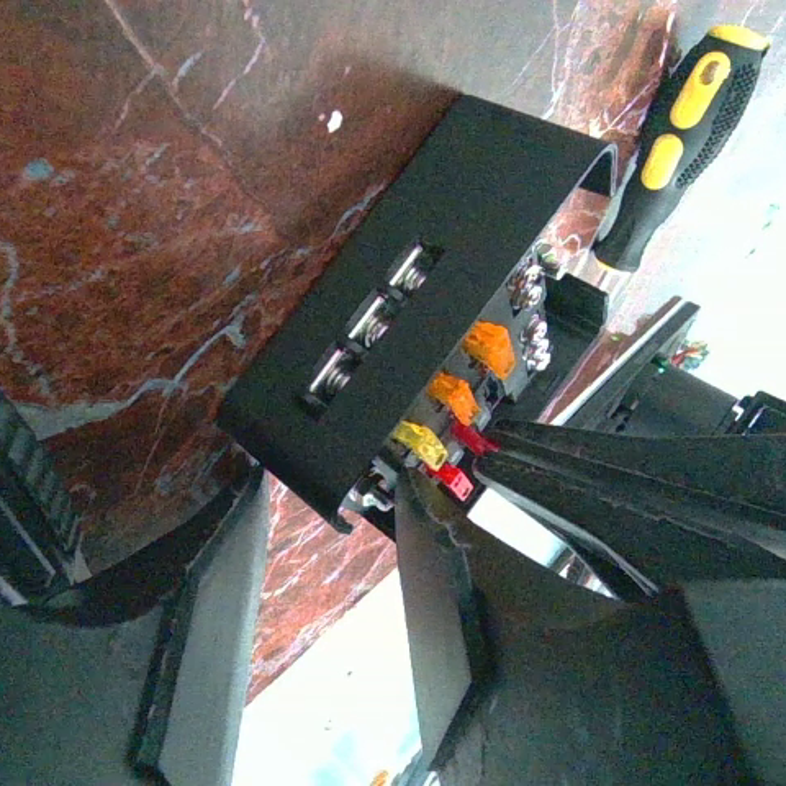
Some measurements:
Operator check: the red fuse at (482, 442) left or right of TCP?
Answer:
right
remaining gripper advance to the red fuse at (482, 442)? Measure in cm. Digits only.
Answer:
1.1
